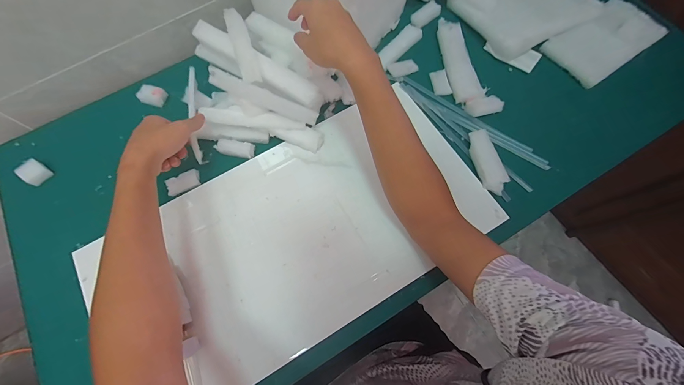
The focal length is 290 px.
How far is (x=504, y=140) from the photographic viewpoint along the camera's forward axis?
0.488 metres

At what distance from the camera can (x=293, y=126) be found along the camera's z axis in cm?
47.9

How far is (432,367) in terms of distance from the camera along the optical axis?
1.493 ft

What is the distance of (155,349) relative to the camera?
26.6 cm

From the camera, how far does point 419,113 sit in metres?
0.513

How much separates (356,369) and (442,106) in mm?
478

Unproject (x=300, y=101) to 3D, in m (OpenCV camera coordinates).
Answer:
(-0.063, -0.138, 0.442)

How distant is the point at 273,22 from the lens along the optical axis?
51.0 cm

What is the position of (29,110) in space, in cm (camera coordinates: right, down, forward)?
(-59.0, -15.5, 55.0)

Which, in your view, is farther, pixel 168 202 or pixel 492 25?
pixel 492 25

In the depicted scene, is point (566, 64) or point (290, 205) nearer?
point (290, 205)

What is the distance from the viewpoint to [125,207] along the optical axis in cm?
31.3

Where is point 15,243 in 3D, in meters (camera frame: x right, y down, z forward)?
(-0.518, 0.080, 0.463)

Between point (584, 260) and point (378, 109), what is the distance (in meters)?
1.235

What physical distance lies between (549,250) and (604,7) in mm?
897

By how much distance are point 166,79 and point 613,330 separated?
70.2 centimetres

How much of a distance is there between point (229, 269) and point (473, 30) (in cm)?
61.5

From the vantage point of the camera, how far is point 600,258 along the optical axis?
1.105 metres

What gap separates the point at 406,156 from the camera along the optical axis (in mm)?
362

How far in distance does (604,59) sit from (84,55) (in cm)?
94.3

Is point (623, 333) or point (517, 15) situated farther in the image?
point (517, 15)

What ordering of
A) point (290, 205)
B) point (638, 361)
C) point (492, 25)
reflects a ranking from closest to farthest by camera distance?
1. point (638, 361)
2. point (290, 205)
3. point (492, 25)

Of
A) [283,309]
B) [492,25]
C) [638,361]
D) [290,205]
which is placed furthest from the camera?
[492,25]
